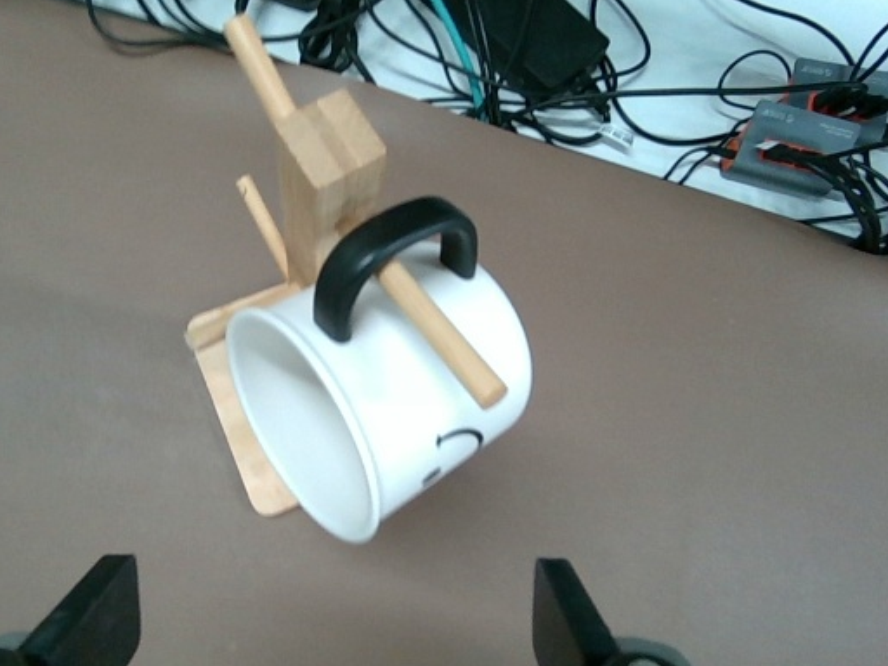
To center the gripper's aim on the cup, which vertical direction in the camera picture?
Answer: up
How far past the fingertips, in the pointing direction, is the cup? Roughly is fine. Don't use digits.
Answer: five centimetres
